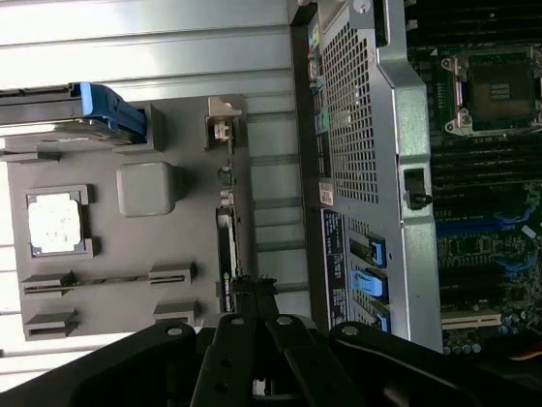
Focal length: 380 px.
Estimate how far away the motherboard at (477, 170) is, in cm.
33.6
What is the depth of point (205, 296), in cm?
34.9
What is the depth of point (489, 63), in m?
0.332
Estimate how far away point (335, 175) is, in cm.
29.1
